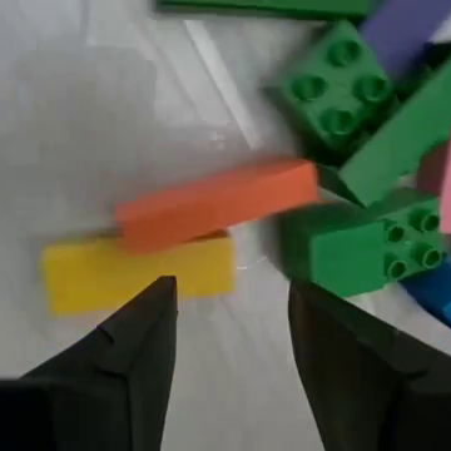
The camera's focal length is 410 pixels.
To find the yellow block at (137, 271) in the image after spotting the orange block at (216, 199), should I look left or right? Left
If the yellow block at (137, 271) gets towed away from the middle of the image, which side goes first, right or left? Left
